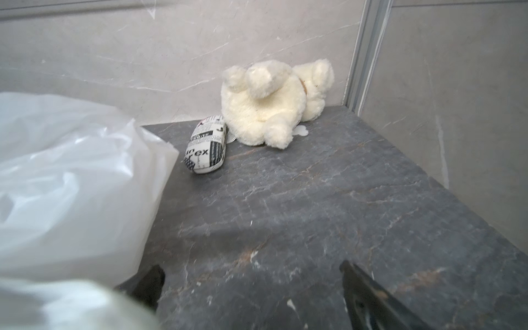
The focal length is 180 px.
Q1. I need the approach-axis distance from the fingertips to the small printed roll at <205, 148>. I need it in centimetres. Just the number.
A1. 20.1

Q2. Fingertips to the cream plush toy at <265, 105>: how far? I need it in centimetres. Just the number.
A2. 26.0

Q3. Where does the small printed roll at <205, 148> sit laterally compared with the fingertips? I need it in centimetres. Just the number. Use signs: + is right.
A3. -7.7

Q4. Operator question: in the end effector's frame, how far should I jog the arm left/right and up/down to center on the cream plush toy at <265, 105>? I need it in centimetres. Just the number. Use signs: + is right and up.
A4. 1.6, 3.3

